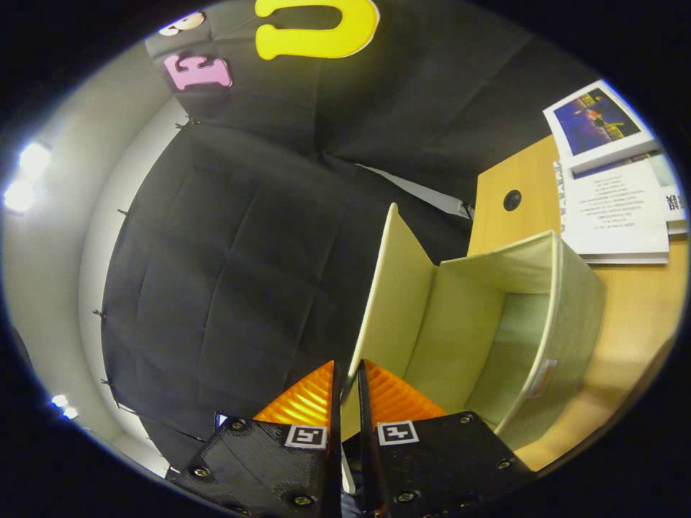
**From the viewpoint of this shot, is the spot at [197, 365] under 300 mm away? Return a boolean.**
false

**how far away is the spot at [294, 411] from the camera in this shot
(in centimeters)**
Its depth is about 7.7 cm.

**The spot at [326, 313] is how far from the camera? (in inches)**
Roughly 32.7 in from the viewpoint.

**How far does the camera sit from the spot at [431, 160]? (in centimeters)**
68.7 cm or so.

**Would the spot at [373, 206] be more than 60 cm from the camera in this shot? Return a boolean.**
true

